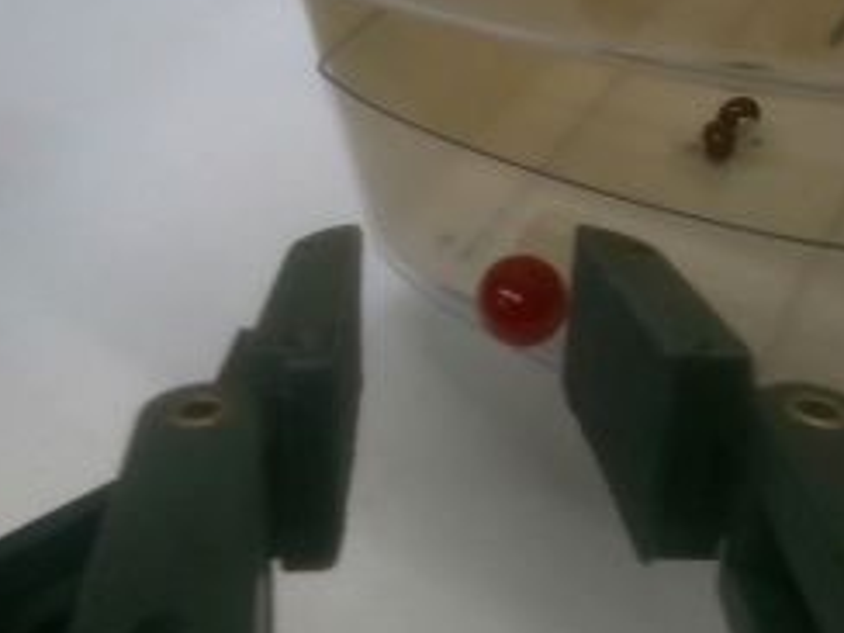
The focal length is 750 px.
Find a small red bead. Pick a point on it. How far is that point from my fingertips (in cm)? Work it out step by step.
Where the fingertips would meet: at (459, 279), depth ~ 11.2 cm
Small red bead: at (520, 292), depth ~ 13.7 cm
Ahead = object depth - fingertip depth = 13.7 - 11.2 = 2.5 cm
Right of the fingertips ~ 1.3 cm
Down from the fingertips ~ 0.4 cm
Straight-line distance = sqrt(ahead**2 + right**2 + down**2) = sqrt(2.5**2 + 1.3**2 + 0.4**2) = 2.8 cm
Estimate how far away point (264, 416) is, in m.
0.071
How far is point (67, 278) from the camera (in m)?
0.255
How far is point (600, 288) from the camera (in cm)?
8.8
